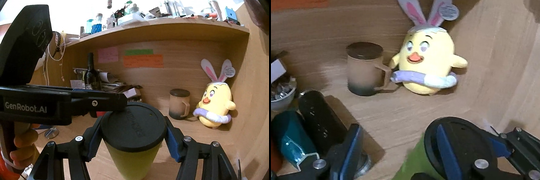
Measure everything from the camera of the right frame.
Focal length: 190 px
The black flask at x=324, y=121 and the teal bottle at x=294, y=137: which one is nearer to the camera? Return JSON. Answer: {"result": "teal bottle"}
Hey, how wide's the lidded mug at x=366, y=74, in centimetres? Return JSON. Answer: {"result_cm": 10.3}
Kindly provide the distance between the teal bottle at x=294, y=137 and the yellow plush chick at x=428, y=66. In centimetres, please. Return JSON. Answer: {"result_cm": 32.8}
